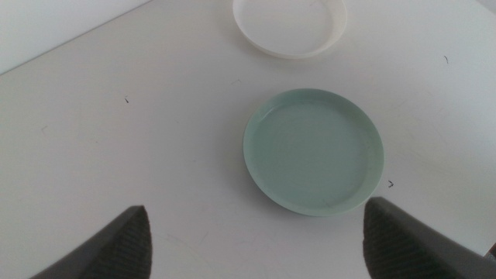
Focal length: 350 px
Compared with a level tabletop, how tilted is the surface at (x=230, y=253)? 0 deg.
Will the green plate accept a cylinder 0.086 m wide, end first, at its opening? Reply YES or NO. YES.
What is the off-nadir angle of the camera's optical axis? 30 deg.
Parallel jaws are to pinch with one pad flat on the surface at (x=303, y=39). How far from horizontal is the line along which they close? 88 deg.
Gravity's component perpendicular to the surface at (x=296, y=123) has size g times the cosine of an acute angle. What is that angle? 13 deg.
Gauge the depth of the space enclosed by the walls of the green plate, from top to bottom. 0.024 m.
